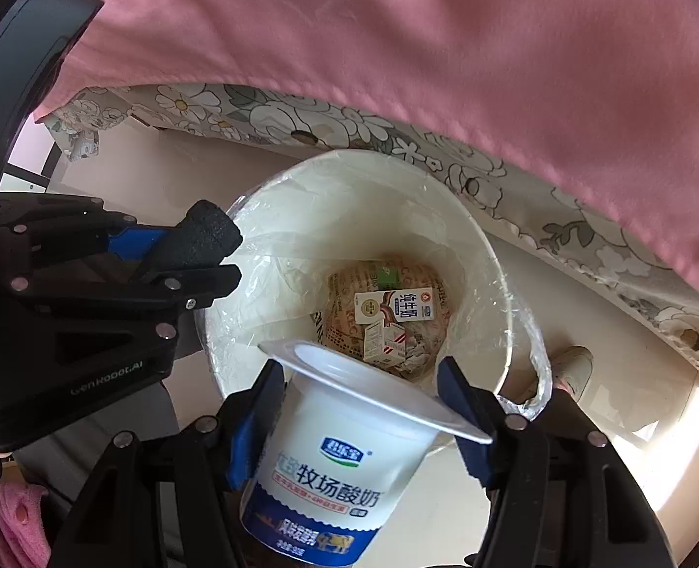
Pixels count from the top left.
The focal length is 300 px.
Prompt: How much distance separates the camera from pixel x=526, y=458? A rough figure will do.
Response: 6 cm

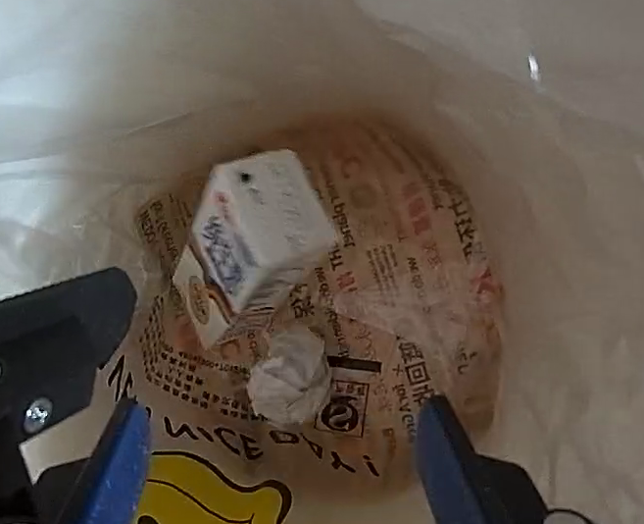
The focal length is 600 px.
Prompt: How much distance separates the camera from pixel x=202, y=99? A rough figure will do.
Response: 24 cm

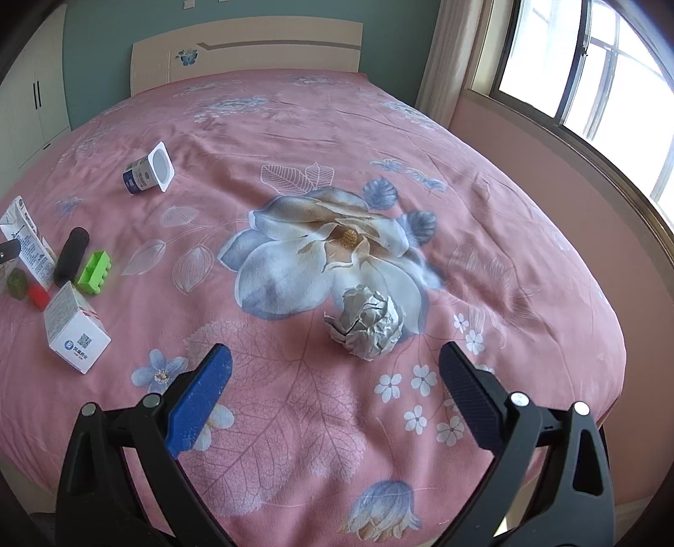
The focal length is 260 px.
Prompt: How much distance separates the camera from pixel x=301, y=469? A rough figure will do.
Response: 13 cm

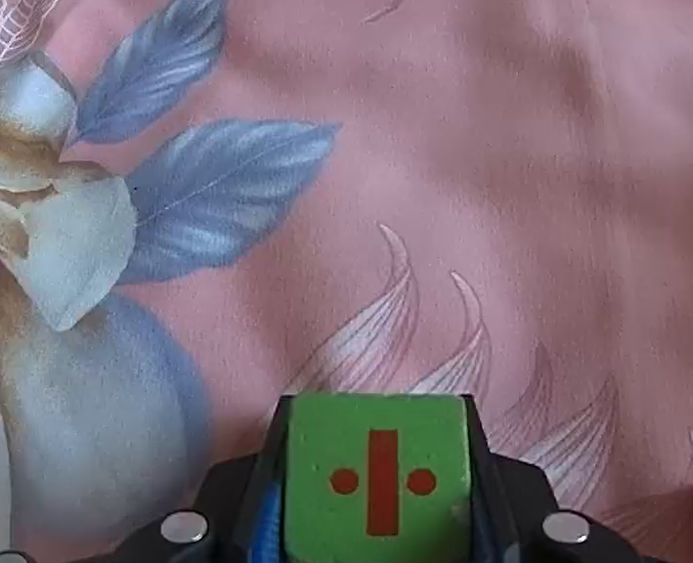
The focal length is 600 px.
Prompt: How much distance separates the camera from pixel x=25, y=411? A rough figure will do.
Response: 14 cm

